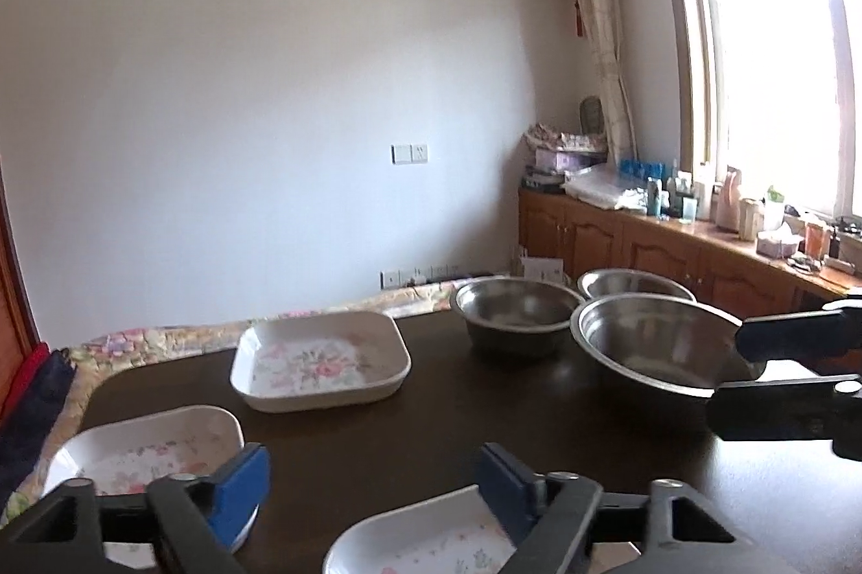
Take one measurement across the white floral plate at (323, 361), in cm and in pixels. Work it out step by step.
Real span ≈ 14.6 cm
Opposite edges: (231, 371), (407, 351)
Span in pixels = √((407 − 231)² + (371 − 351)²) = 177 px
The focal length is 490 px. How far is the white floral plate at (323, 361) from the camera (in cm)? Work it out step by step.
Depth = focal length × real span / span in pixels = 490 × 14.6 / 177 = 40.4 cm
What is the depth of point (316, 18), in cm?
166.3
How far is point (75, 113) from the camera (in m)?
1.536
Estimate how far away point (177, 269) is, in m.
1.922
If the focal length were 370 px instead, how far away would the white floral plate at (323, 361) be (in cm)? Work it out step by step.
Depth = focal length × real span / span in pixels = 370 × 14.6 / 177 = 30.5 cm
